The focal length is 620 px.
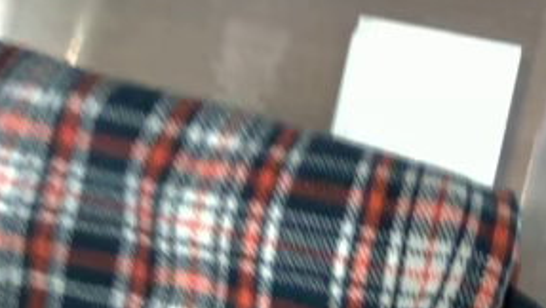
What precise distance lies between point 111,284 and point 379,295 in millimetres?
88

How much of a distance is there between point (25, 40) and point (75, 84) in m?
0.07

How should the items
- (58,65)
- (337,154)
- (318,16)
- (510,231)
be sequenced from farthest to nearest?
(318,16) → (58,65) → (337,154) → (510,231)

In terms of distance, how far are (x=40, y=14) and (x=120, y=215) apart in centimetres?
11.7

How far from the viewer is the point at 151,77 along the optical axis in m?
0.26

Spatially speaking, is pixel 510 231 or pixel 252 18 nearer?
pixel 510 231

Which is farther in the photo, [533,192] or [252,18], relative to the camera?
[252,18]

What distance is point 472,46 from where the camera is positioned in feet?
0.79

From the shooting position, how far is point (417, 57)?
0.24 metres

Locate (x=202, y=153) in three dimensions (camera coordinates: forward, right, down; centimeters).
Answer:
(20.4, -2.2, 0.0)

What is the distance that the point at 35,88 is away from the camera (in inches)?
8.84

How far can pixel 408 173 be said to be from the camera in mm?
192

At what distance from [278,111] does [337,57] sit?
0.105ft

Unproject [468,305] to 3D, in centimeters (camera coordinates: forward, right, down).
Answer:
(17.1, 5.6, 4.3)

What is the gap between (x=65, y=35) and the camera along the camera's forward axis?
0.27 m

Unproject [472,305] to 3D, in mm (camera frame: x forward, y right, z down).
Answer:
(171, 58, 43)

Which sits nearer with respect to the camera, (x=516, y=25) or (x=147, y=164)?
(x=147, y=164)

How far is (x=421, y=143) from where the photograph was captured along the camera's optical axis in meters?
0.24

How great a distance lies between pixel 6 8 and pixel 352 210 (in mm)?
184

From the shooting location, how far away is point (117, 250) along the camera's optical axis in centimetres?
20.5

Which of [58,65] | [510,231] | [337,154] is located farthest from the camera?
[58,65]

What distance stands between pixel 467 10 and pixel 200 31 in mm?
109

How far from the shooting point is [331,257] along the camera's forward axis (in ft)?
0.60
